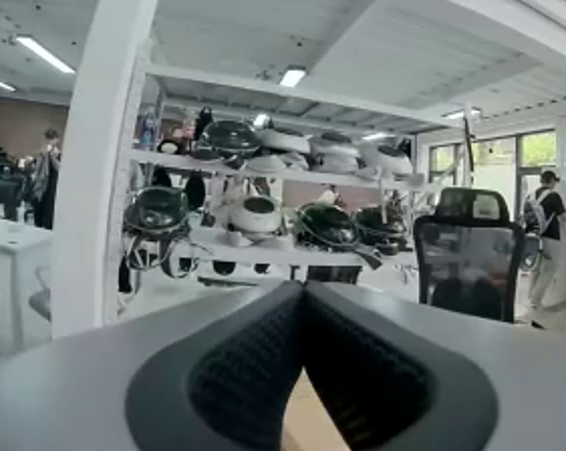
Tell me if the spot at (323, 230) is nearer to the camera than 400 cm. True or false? true
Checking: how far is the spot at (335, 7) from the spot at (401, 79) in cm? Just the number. 173
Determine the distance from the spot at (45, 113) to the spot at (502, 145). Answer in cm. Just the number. 870
